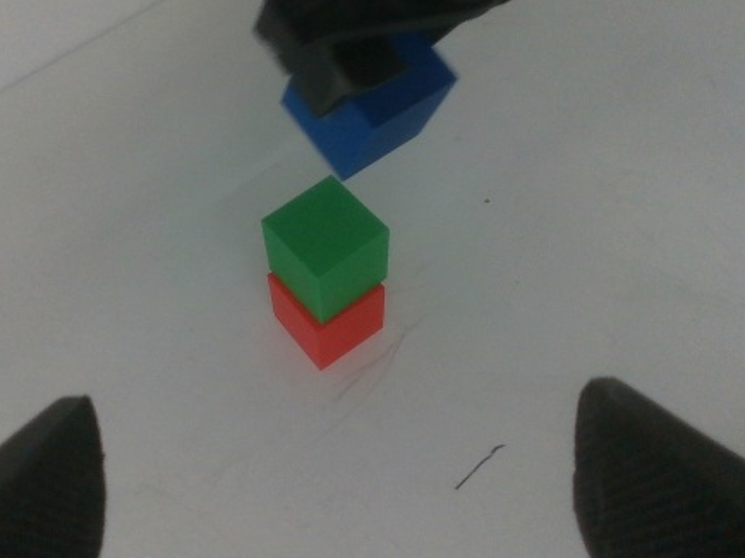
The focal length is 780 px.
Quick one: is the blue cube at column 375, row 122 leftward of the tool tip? no
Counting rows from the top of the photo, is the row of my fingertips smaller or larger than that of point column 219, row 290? larger
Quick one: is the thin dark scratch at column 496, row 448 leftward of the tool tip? no
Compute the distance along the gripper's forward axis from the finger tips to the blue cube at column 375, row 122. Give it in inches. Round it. 8 inches
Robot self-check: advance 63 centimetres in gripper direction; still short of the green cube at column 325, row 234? no
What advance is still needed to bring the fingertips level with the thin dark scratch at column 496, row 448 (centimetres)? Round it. 27 centimetres
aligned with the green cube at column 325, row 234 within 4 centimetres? no
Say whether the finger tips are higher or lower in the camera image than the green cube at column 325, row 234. lower
